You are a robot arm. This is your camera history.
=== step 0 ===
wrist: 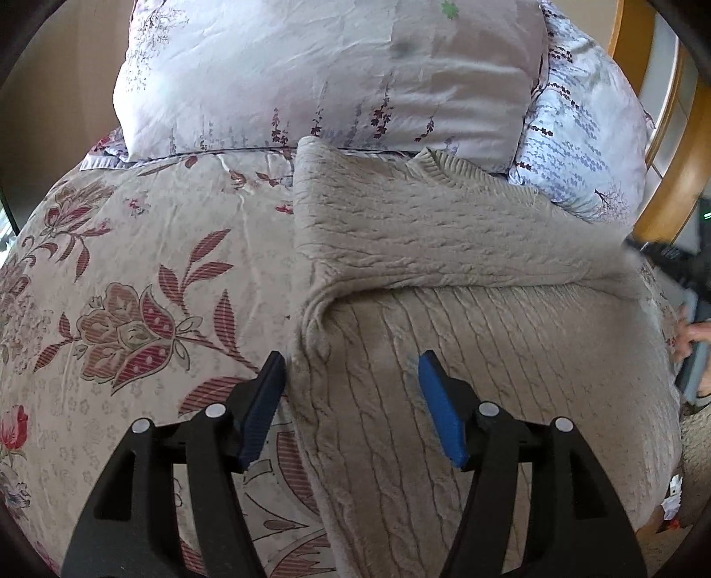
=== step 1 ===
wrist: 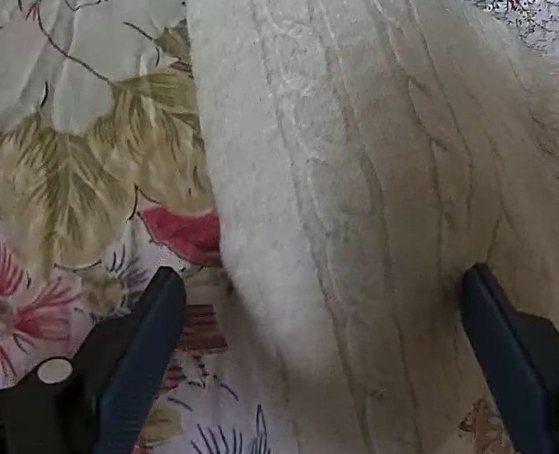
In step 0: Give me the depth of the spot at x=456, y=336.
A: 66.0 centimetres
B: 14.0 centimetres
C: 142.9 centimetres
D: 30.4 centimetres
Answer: B
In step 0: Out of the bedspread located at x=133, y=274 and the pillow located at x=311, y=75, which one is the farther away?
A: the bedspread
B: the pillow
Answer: B
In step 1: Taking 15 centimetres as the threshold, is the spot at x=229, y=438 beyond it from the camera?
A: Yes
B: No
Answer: B
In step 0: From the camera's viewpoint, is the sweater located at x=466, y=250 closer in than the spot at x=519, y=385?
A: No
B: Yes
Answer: A
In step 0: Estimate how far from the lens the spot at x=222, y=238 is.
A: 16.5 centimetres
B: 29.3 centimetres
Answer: A
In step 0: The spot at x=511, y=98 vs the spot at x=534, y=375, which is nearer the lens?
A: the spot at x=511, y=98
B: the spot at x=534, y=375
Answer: B
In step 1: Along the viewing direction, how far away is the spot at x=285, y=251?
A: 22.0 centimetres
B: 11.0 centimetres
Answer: B
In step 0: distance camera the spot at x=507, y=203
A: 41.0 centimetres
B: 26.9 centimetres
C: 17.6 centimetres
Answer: B
